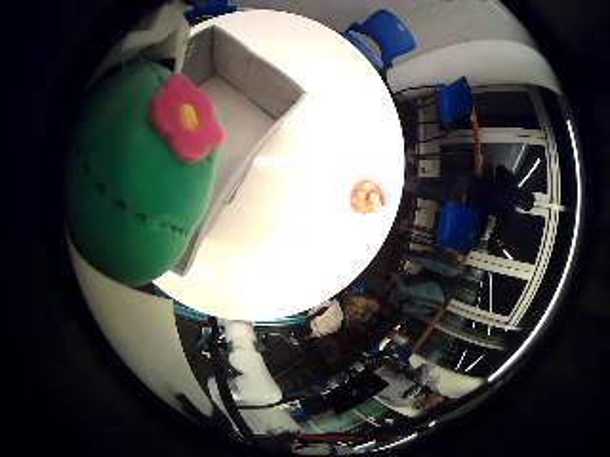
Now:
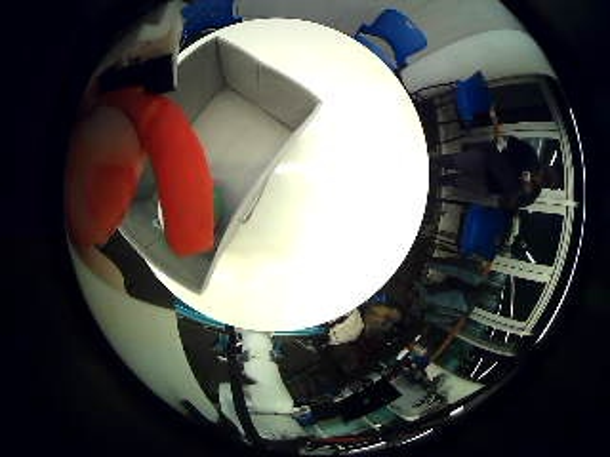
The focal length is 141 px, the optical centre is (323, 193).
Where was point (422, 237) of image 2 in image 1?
[396, 230]
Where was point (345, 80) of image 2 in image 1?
[331, 75]
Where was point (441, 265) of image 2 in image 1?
[416, 258]
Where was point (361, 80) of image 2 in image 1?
[345, 76]
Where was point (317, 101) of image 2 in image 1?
[302, 92]
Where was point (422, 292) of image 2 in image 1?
[398, 283]
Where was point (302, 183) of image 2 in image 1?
[283, 171]
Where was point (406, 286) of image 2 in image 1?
[382, 277]
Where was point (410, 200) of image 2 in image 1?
[386, 193]
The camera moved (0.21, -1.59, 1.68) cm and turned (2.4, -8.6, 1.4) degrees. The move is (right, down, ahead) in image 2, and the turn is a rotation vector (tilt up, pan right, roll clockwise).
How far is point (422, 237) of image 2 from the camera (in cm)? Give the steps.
Match in image 1: (396, 230)
Lens distortion: too large to triangulate
Depth ~ 169.9 cm
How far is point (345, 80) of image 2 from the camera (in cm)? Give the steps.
Match in image 1: (331, 75)
Lens distortion: too large to triangulate
Depth ~ 36.1 cm
